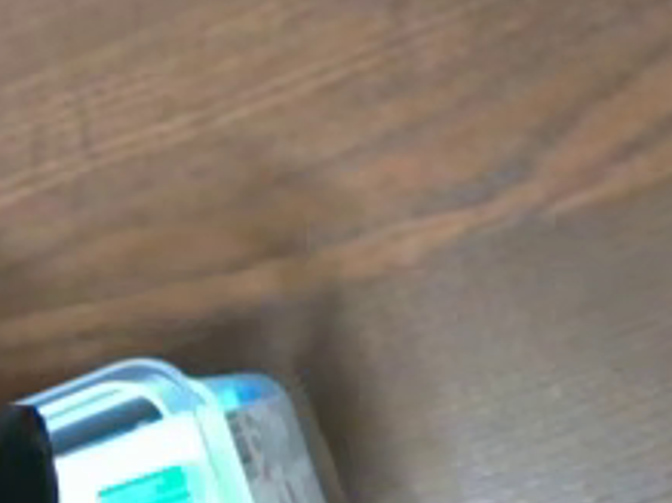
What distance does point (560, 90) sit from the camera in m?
0.364

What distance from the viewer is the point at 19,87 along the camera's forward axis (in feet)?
1.448

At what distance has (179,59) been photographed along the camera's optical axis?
41.8cm

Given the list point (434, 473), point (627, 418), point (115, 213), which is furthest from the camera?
point (115, 213)

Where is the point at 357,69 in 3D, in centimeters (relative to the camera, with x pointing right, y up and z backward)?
(0.9, 7.1, -39.2)

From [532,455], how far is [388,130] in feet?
0.436

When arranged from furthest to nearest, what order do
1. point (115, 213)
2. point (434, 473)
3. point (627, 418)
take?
1. point (115, 213)
2. point (434, 473)
3. point (627, 418)

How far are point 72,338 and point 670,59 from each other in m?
0.258

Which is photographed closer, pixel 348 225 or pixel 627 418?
pixel 627 418

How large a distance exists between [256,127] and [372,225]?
62 millimetres

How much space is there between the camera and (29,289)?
43.6cm

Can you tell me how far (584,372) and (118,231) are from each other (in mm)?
193

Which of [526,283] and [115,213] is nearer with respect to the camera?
[526,283]

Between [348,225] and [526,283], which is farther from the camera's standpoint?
[348,225]

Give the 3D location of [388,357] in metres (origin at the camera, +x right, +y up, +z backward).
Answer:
(0.021, -0.039, -0.385)

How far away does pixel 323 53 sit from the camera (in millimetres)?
397

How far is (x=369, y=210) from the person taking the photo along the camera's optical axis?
0.389 meters

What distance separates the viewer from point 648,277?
352mm

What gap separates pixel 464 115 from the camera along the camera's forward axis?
37.7 cm

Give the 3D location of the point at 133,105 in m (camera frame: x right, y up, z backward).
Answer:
(-0.079, 0.060, -0.424)

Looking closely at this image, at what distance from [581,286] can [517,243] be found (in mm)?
29

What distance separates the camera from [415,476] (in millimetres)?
380

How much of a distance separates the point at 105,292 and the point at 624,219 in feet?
0.678
